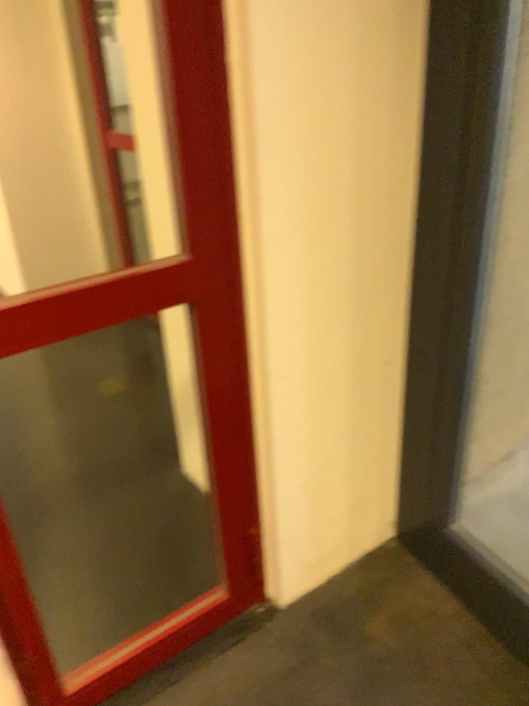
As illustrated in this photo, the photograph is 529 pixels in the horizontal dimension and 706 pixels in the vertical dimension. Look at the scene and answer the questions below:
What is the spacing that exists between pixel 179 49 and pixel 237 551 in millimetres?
1263

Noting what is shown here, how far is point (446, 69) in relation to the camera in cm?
125

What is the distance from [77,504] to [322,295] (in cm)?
137

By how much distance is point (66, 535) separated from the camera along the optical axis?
210cm

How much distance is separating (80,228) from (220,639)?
9.19 ft

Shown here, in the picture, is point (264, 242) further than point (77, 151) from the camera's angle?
No

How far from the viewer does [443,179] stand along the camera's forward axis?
1.34 metres

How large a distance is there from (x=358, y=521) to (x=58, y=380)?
1892 mm

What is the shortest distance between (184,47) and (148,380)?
6.95 feet

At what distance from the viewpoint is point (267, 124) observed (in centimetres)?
121

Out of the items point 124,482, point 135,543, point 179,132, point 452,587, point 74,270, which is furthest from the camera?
point 74,270

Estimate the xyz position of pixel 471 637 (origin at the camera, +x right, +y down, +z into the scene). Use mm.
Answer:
(575, 806, 1644)

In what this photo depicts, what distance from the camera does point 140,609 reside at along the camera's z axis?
1.76 meters

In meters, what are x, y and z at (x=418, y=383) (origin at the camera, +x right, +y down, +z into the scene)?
(0.43, 0.10, 1.64)

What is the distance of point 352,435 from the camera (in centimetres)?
166

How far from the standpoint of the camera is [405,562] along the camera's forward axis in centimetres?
191

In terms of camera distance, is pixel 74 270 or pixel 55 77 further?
pixel 74 270

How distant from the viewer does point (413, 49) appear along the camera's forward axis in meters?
1.27

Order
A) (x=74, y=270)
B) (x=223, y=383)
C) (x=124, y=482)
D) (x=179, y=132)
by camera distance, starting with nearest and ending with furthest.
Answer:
(x=179, y=132) < (x=223, y=383) < (x=124, y=482) < (x=74, y=270)

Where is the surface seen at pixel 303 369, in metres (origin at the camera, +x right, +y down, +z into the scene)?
(0.10, 0.06, 1.52)

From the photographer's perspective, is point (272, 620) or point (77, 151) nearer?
point (272, 620)

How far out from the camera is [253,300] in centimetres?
134

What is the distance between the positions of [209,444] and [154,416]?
1.31 metres
